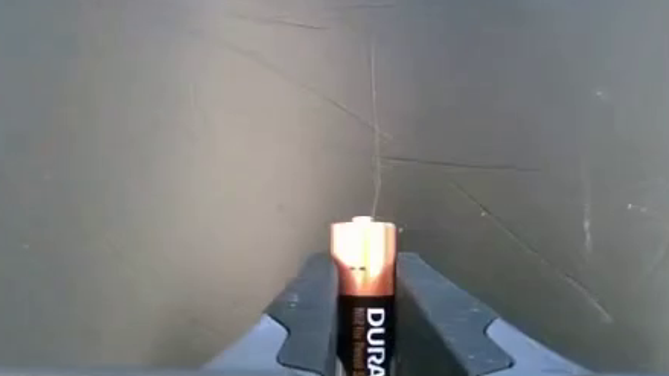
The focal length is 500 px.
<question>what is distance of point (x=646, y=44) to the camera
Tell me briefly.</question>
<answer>Roughly 12.8 centimeters.</answer>
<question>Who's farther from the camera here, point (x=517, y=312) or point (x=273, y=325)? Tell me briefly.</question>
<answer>Point (x=517, y=312) is further away.</answer>
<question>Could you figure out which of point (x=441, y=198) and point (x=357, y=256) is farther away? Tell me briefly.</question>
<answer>Point (x=441, y=198) is the more distant one.</answer>
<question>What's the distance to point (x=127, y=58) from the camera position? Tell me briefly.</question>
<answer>It's about 13.4 centimeters away.</answer>
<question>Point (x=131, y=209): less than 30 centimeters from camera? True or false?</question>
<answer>True</answer>
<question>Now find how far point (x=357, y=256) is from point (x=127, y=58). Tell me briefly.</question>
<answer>Roughly 8.8 centimeters.</answer>
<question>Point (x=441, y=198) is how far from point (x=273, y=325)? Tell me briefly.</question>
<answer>roughly 6.5 centimeters</answer>
